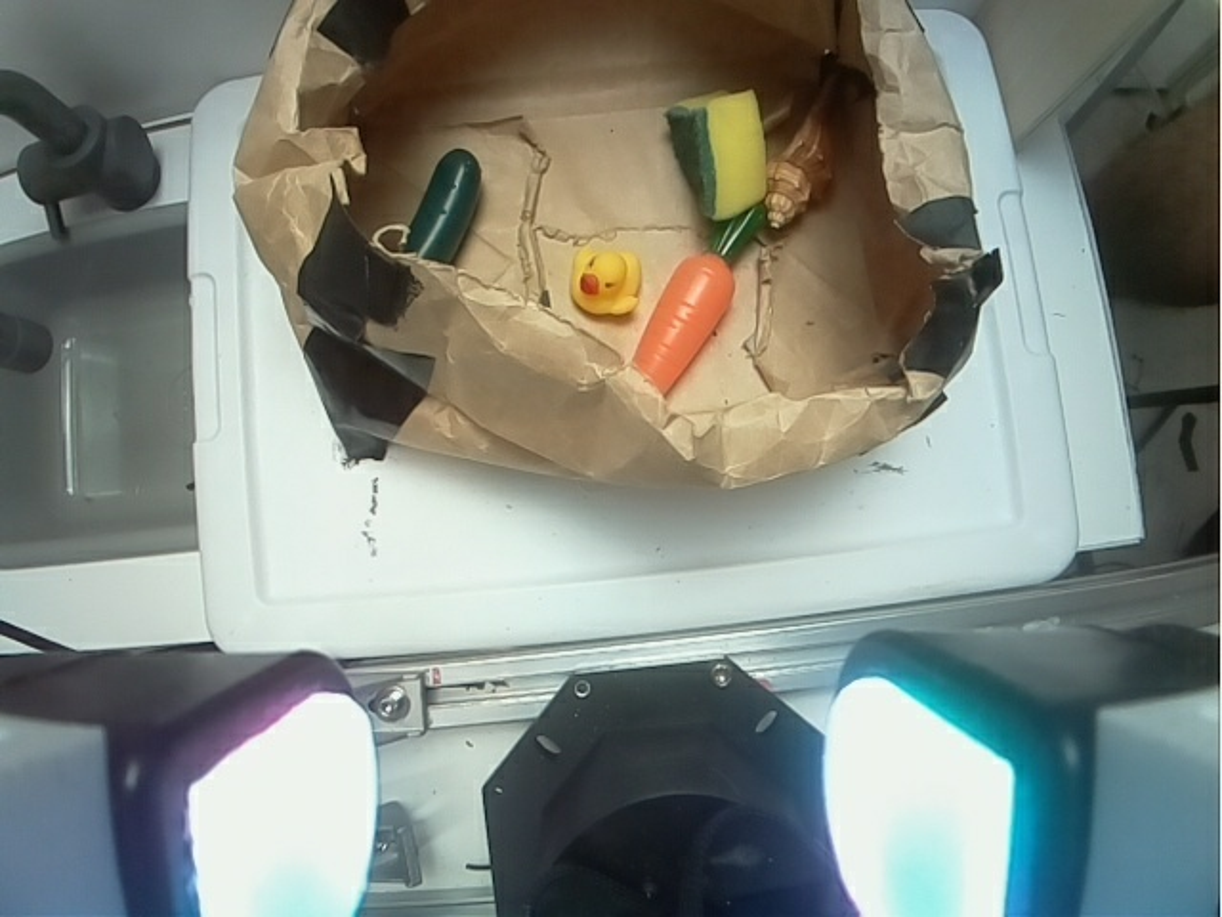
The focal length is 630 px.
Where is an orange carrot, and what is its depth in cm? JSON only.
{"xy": [697, 295], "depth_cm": 27.6}
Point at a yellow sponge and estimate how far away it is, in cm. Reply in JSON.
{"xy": [715, 128], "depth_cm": 25.3}
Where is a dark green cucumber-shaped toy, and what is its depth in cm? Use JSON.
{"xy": [440, 228], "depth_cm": 28.0}
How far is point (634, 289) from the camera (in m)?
0.288
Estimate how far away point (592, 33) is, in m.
0.292
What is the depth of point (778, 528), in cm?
28.4
